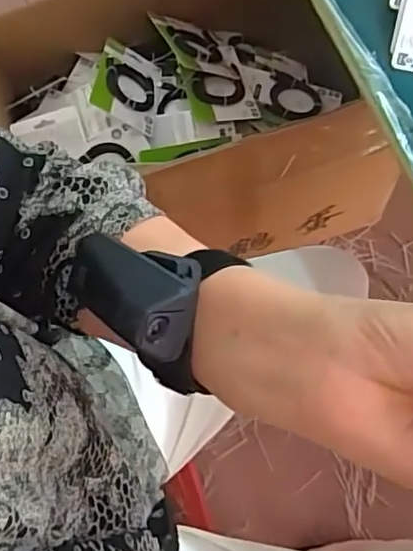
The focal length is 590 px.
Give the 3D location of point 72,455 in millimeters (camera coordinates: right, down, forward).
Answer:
(-66, 88, 300)

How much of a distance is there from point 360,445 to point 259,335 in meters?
0.060

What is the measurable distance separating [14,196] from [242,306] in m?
0.138

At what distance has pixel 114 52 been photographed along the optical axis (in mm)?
886

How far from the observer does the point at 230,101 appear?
2.891 ft

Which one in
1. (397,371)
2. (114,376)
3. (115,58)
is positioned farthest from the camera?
(115,58)

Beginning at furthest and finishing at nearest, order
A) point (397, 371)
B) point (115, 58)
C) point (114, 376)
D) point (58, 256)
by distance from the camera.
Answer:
point (115, 58) → point (114, 376) → point (58, 256) → point (397, 371)

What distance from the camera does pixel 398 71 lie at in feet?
1.510

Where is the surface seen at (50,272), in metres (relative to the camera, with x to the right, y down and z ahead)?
(-0.082, -0.002, 0.312)

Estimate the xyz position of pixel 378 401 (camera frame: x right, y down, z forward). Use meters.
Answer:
(0.069, 0.050, 0.242)

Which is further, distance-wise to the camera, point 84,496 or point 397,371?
point 84,496

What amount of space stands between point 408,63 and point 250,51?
1.909ft

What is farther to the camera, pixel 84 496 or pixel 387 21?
pixel 387 21

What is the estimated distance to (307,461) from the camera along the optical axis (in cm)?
105.7

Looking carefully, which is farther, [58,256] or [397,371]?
[58,256]

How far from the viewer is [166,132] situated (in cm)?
87.5

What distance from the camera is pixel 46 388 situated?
28.8 centimetres

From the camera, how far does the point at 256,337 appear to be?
260 mm

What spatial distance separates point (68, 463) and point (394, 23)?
0.410 metres

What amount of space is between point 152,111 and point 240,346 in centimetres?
67.1

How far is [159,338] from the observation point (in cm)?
23.8

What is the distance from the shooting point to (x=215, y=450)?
1.083 meters

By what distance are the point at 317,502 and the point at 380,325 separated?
87.9cm
